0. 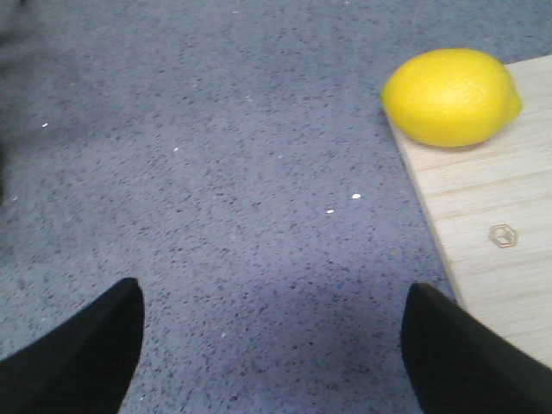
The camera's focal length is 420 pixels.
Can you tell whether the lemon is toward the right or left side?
right
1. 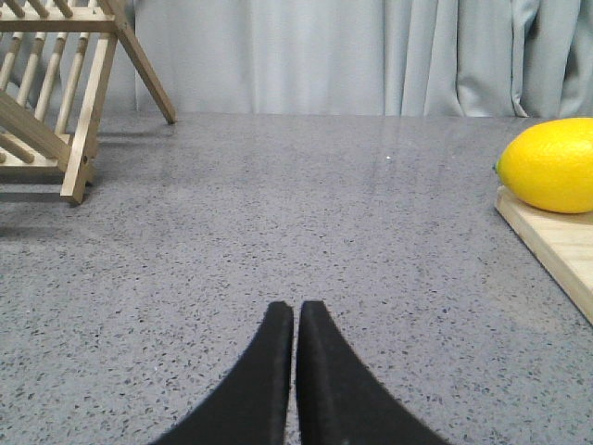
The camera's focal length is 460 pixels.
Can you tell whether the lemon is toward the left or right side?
right
